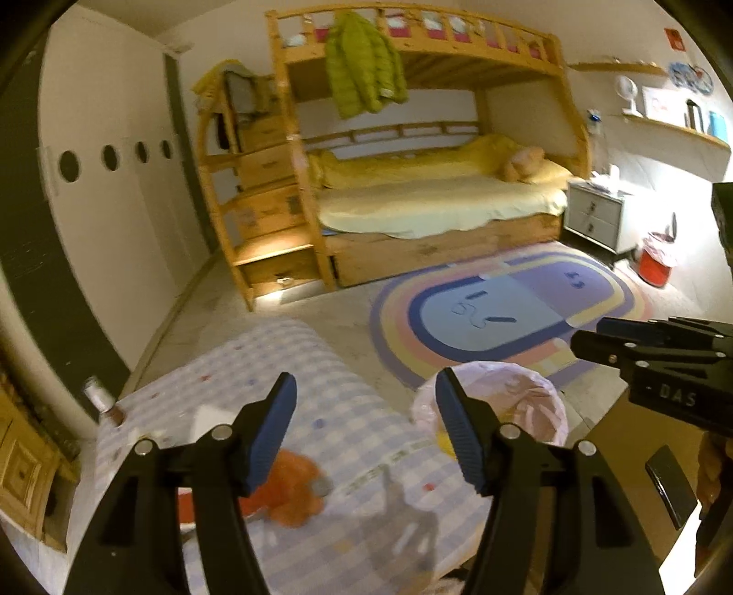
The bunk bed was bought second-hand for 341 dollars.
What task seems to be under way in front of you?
It looks like items on the checkered tabletop are being picked up, perhaps to tidy them into the lined bin beside it.
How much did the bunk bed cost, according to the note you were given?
The bunk bed cost 341 dollars.
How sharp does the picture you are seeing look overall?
The picture looks somewhat soft and smeared, with little fine detail.
Looking at this photo, what's the depth of the oval rug @ [504, 311]? No need to be exact. Use a full sentence.
The range from the camera to the oval rug @ [504, 311] is 1065 mm.
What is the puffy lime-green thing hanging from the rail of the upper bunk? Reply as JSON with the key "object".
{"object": "jacket"}
dist pixel [564, 311] to pixel [580, 375]? No need to be exact. Use a full sentence.
The Euclidean distance from pixel [564, 311] to pixel [580, 375] measures 366 mm.
